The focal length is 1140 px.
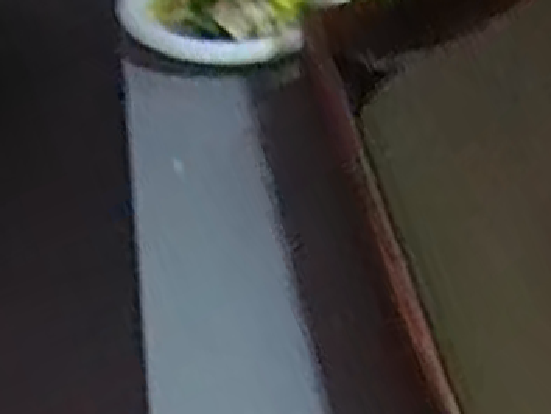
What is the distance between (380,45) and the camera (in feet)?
3.230

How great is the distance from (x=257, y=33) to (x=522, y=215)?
29.8 centimetres

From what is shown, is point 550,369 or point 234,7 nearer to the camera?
point 550,369

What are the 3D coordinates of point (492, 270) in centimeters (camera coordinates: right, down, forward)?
(17.7, 5.1, 93.4)

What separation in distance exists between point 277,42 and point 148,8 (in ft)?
0.673

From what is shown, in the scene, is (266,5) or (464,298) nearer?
(464,298)

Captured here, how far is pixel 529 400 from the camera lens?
0.936 m

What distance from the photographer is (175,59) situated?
996 mm

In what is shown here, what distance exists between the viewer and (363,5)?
0.995 m

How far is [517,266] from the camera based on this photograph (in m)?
0.925

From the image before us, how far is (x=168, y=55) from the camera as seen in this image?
3.310 feet

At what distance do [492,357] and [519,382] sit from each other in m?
0.030

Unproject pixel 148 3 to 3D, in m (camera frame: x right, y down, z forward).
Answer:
(-0.126, -0.201, 1.121)

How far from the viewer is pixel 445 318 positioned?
3.151 ft

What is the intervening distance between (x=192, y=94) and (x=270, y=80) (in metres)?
0.069

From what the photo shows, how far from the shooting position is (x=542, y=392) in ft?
3.038

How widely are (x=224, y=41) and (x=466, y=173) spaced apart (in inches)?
9.66

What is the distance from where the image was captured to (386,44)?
3.219 feet

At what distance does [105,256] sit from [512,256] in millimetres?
535

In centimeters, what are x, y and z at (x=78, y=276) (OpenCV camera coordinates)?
(-22.2, 7.8, 128.4)

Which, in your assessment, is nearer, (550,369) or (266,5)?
(550,369)
